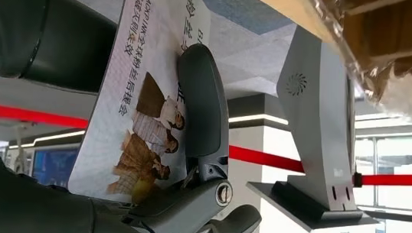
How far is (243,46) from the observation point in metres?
2.220

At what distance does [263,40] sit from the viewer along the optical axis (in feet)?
6.906

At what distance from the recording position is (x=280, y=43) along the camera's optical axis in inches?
85.27

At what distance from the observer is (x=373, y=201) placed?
11.605ft

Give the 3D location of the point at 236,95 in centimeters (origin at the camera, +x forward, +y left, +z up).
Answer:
(343.2, -30.9, 21.8)

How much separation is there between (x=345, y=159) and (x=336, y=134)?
0.108 meters

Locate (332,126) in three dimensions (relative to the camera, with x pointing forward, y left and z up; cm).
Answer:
(126.6, -48.2, -3.9)

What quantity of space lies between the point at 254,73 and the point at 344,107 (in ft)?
4.648

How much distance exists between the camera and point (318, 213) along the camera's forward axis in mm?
1082

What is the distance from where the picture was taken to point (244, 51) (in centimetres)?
229.7

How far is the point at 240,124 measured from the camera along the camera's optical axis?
3.391 meters

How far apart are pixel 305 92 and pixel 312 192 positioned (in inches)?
14.76

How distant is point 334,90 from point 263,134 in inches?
74.44

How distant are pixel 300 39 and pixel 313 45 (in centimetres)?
6.8

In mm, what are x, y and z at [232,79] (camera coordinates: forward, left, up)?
(2908, -228, 324)

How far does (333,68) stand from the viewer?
1.334 meters

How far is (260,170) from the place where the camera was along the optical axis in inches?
124.89
